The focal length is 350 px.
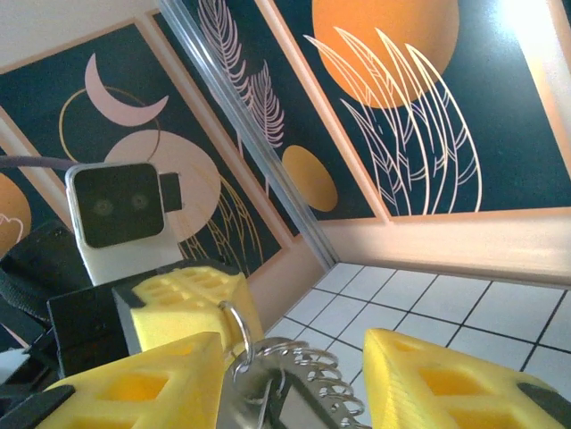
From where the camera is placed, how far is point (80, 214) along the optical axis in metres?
0.178

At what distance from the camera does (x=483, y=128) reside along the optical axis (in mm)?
451

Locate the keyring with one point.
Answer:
(248, 346)

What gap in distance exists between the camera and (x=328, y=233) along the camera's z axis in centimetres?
90.6

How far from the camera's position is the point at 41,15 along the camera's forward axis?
0.670m

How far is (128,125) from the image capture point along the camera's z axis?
74.1 centimetres

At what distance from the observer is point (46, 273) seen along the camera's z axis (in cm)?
22.9

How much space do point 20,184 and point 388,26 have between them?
680 mm

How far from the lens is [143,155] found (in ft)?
2.469

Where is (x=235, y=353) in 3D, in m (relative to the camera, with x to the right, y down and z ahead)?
(-0.018, 0.048, 0.125)

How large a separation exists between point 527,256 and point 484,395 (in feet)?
1.825

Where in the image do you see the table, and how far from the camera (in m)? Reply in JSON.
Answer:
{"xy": [428, 303], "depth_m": 0.593}

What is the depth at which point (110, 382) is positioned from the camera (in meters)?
0.067

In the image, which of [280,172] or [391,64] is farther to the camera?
[280,172]

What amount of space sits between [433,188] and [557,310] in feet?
0.766

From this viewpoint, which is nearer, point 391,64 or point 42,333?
point 42,333

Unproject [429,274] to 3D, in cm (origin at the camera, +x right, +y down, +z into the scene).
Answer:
(26.9, 10.5, 65.4)

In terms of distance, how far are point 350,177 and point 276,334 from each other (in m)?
0.376

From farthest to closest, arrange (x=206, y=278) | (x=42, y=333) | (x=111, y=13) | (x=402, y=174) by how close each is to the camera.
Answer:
(x=111, y=13), (x=402, y=174), (x=42, y=333), (x=206, y=278)
